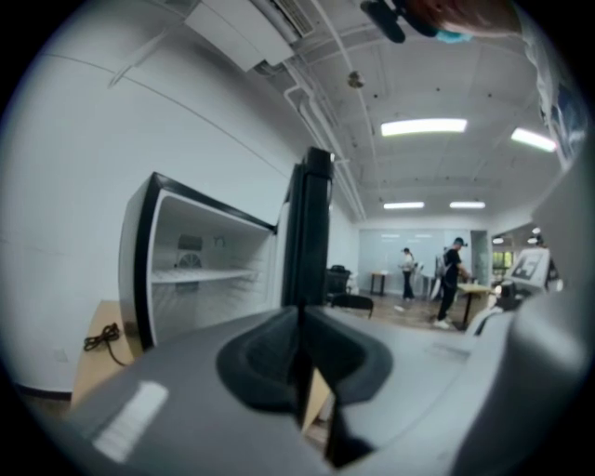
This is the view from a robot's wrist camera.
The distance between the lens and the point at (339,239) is three hundred seventy-two centimetres.
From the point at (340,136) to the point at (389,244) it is three hundred eighty-seven centimetres.
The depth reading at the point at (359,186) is three hundred ninety-five centimetres.
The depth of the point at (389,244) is four hundred thirty-five centimetres.
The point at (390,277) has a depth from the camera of four hundred thirteen centimetres.
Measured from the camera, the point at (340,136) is two hundred eleven centimetres away.
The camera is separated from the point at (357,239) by four hundred eighty-three centimetres.
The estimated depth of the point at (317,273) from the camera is eleven centimetres.
